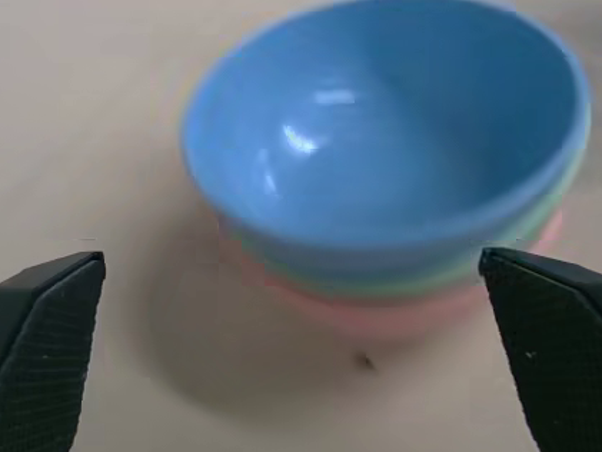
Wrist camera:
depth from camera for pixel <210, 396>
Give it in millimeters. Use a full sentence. From where the picture was taken, pixel <210, 396> is about 219 mm away.
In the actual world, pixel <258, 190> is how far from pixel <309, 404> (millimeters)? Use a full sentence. Measured point to point, pixel <258, 190> and pixel <309, 404> are 90 mm apart.
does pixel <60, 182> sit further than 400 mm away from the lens no
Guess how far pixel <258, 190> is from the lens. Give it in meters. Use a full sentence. The estimated depth of pixel <258, 190> from the camera is 0.242 m.
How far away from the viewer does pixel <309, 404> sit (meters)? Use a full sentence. The z-distance from the camera to pixel <309, 404> is 0.214 m.
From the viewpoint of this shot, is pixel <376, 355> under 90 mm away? no
